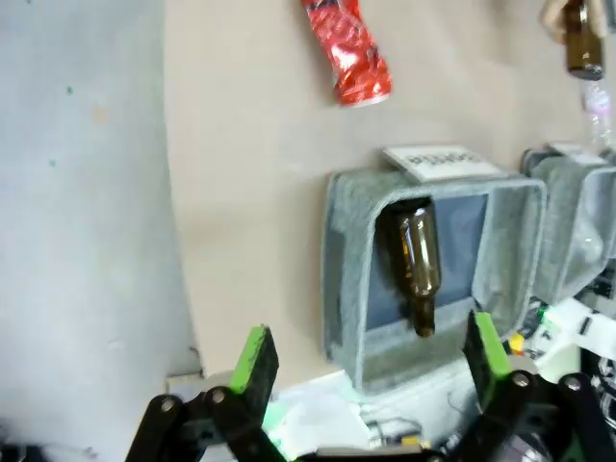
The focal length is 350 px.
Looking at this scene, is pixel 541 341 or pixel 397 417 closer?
pixel 397 417

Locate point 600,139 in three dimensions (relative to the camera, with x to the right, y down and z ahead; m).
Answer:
(0.650, -0.216, 0.559)

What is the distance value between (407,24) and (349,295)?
0.29 metres

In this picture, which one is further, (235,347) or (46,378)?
(46,378)

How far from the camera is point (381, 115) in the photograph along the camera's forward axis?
1.115 ft

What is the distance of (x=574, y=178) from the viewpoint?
37.5 centimetres

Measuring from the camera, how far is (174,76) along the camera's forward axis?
0.26 meters

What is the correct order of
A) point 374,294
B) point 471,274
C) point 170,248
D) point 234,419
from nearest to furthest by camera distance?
1. point 234,419
2. point 374,294
3. point 471,274
4. point 170,248

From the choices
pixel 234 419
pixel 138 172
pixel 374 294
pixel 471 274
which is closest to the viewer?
pixel 234 419

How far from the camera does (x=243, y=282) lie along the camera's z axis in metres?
0.34

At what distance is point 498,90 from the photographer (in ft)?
1.29

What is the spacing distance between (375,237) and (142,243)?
940 millimetres

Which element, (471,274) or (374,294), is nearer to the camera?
(374,294)

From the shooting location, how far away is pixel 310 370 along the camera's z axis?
0.40m

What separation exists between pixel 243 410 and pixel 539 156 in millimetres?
546

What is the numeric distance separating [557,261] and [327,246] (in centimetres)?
34.8

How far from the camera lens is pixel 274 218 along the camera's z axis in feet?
1.08

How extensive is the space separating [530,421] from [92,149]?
3.860 ft

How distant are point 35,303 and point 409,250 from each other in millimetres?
1259

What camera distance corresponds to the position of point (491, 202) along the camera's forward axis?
427mm

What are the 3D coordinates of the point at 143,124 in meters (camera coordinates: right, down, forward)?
(-0.515, -0.350, 0.977)

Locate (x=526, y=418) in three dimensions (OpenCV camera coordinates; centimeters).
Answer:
(6.8, 5.6, 8.3)

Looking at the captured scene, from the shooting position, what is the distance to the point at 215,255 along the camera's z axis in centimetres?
31.6
